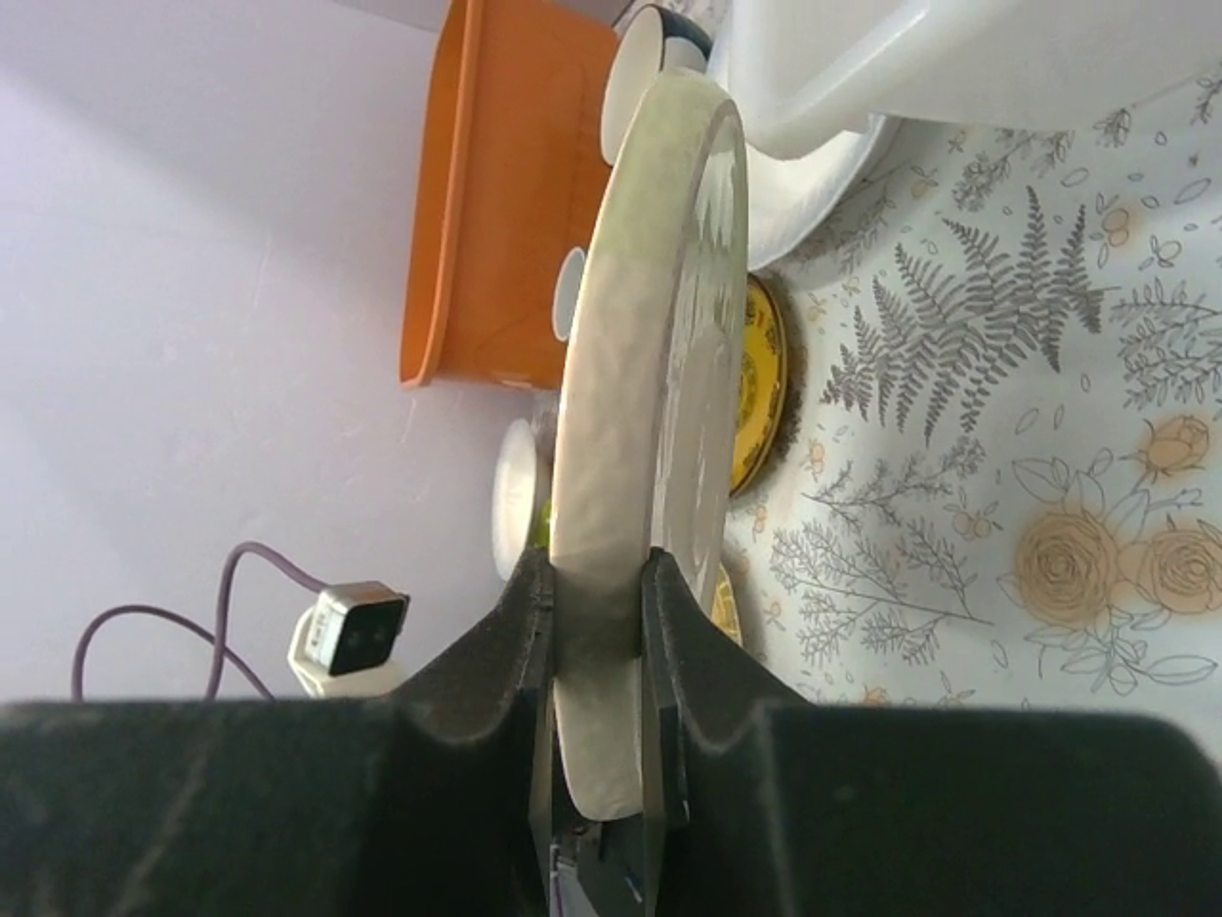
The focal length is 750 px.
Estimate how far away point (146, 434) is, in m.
0.822
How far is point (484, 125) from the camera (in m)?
0.617
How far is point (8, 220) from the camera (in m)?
0.758
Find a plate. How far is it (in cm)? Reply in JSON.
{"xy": [655, 344], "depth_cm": 12.3}
